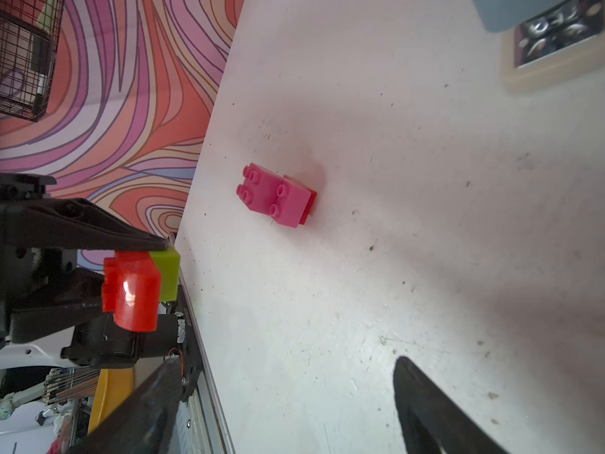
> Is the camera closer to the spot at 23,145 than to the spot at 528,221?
No.
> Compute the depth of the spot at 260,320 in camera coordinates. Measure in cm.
Approx. 27.0 centimetres.
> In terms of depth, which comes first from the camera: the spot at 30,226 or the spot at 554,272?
The spot at 554,272.
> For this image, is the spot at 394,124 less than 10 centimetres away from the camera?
No.
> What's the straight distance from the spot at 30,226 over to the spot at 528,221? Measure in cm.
Approx. 25.9 centimetres.
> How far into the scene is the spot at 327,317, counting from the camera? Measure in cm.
Approx. 20.1 centimetres.
